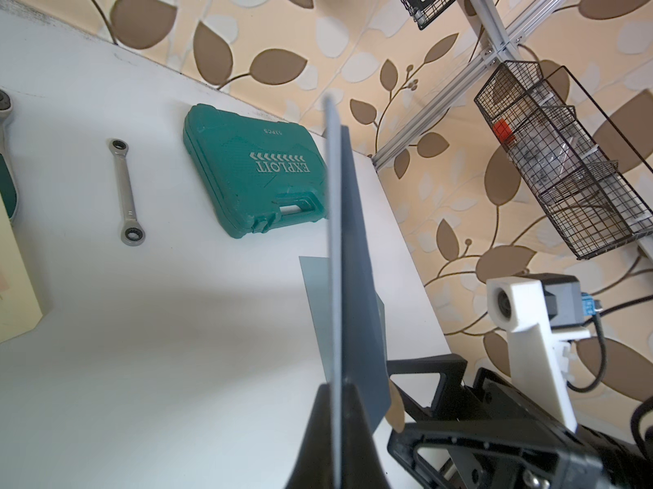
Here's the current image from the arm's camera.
Q: what is distance of the surface at (76, 329) to the camera
(in centimetres)
A: 25.6 centimetres
Q: Is the spanner seen at (126, 186) more distant from the camera than 20 centimetres?
A: yes
Q: Which is at a greater distance from the camera, the surface at (357, 469) or the surface at (64, 109)?
A: the surface at (64, 109)
